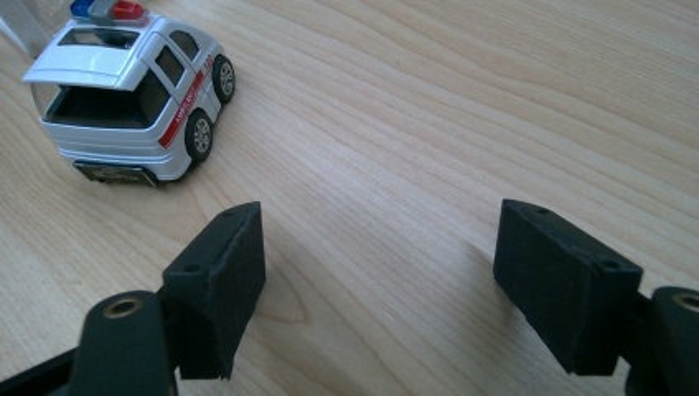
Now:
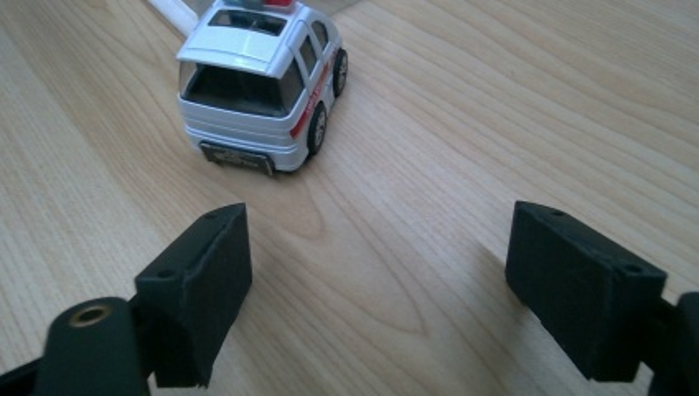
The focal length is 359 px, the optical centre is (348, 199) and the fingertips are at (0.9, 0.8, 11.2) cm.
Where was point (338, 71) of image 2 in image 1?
[220, 78]
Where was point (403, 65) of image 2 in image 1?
[292, 66]
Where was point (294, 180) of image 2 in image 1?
[182, 189]
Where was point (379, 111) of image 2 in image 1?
[268, 113]
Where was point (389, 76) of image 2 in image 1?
[278, 78]
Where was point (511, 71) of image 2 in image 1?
[397, 61]
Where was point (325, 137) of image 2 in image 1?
[213, 144]
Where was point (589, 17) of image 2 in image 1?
[471, 3]
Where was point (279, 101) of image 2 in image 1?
[140, 112]
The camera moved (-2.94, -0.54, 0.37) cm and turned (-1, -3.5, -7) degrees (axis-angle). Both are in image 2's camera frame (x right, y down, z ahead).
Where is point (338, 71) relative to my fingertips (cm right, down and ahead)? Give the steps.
Same point in image 1: (220, 78)
Lens distortion: small
Corrected for the turn = (220, 78) rotated by (1, 3.5, 7) degrees = (259, 60)
Shift in x = 259 - 338 = -79 px
Pixels from centre = 259 - 348 = -89 px
Depth = (focal length * move right - pixels from centre * move ahead) / shift = (359 * (-2.94) - (-89) * 0.37) / (-79) = (-1055.46 - (-32.93)) / (-79) = -1022.53 / (-79) = 12.9 cm
Right of the camera = (x - centre x) * depth / focal length = (338 - 348) * 12.9 / 359 = -0.4 cm
Down from the camera = (y - centre y) * depth / focal length = (71 - 199) * 12.9 / 359 = -4.6 cm
From the fingertips = (right, down, depth) - fingertips = (-0.4, -4.6, 12.9) - (0.9, 0.8, 11.2) = (-1.3, -5.4, 1.7) cm
Between the fingers? no
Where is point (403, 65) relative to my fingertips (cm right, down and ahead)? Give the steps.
Same point in image 1: (292, 66)
Lens distortion: small
Corrected for the turn = (292, 66) rotated by (1, 3.5, 7) degrees = (331, 55)
Shift in x = 331 - 403 = -72 px
Pixels from centre = 331 - 348 = -17 px
Depth = (focal length * move right - pixels from centre * move ahead) / shift = (359 * (-2.94) - (-17) * 0.37) / (-72) = (-1055.46 - (-6.29)) / (-72) = -1049.17 / (-72) = 14.6 cm
Right of the camera = (x - centre x) * depth / focal length = (403 - 348) * 14.6 / 359 = 2.2 cm
Down from the camera = (y - centre y) * depth / focal length = (65 - 199) * 14.6 / 359 = -5.4 cm
From the fingertips = (right, down, depth) - fingertips = (2.2, -5.4, 14.6) - (0.9, 0.8, 11.2) = (1.3, -6.2, 3.4) cm
Between the fingers? no
